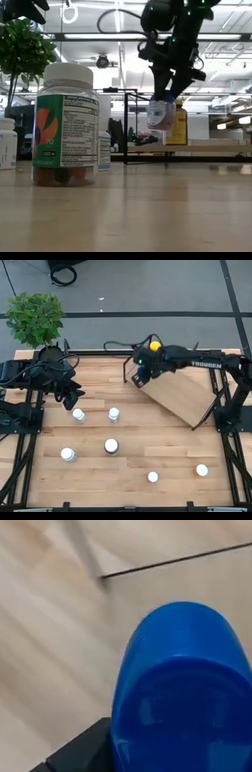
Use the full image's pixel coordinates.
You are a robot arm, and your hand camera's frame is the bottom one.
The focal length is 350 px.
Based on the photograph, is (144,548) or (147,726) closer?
(147,726)

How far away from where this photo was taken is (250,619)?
8.27 inches

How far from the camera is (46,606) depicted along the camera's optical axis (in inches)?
10.84

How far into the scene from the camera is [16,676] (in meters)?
0.271

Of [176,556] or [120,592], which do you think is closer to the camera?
[120,592]

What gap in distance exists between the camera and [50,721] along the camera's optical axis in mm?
263

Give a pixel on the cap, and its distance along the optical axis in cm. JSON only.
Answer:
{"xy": [186, 669], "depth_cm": 8.1}

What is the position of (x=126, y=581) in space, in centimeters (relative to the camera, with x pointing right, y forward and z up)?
(0.1, 22.3, 4.0)

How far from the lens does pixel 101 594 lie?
0.891ft

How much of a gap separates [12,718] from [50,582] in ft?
0.353

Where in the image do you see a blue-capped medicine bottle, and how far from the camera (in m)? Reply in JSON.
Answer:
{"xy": [186, 706], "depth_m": 0.083}

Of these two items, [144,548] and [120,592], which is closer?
[120,592]

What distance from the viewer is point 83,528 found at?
28.0cm

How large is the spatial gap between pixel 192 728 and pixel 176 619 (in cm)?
3.2

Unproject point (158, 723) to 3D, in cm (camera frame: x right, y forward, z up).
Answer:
(0.8, 8.5, -1.9)

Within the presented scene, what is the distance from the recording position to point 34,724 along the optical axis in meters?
0.264

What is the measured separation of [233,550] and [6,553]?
6.81 inches

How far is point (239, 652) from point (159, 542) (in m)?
0.195

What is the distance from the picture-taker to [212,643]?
0.088m
